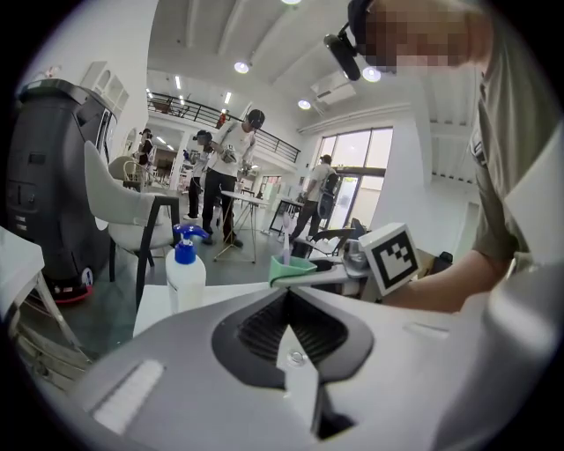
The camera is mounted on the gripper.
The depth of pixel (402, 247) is twelve centimetres.
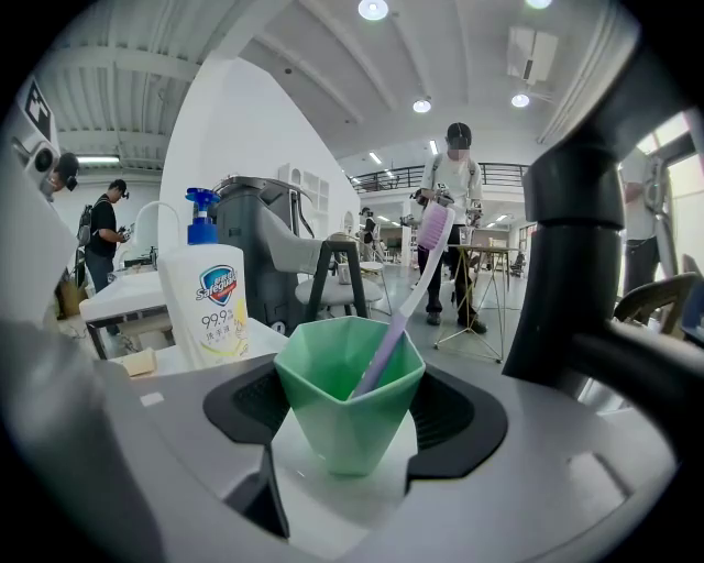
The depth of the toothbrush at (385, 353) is eight centimetres.
